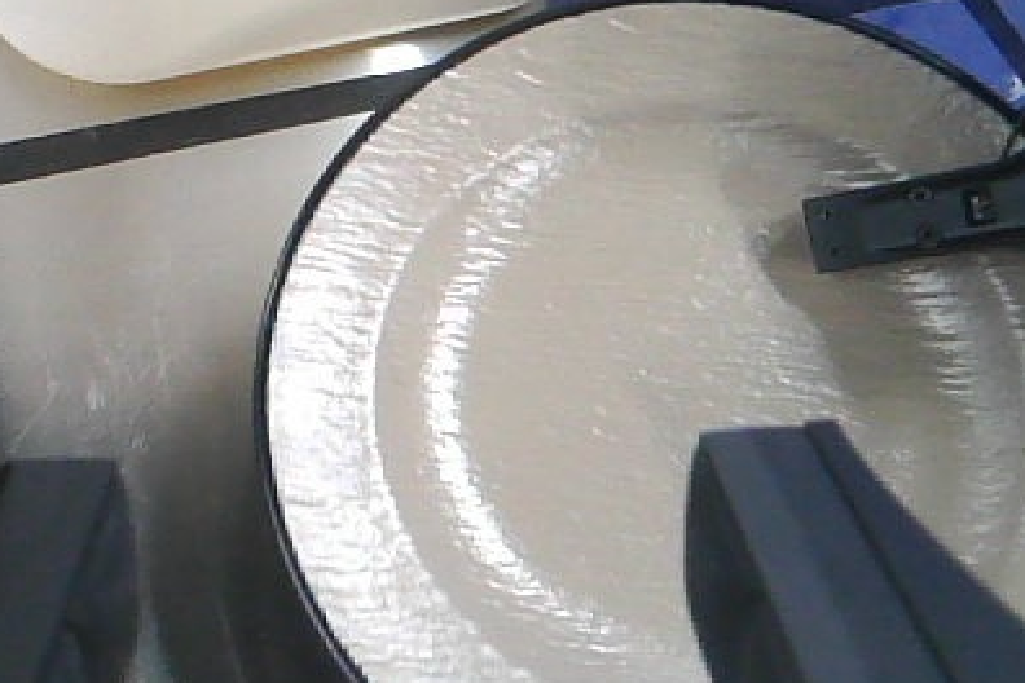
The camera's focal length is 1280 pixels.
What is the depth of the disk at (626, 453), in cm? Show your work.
Physical size ≈ 21.1 cm
Edges: (323, 614), (1013, 248)
Apparent size = √((1013 - 323)² + (614 - 248)²) = 781 px
Distance from the camera = focal length · physical size / apparent size = 1280 · 21.1 / 781 = 34.6 cm
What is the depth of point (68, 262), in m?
0.40
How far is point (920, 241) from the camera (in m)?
0.34
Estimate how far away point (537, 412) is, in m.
0.34
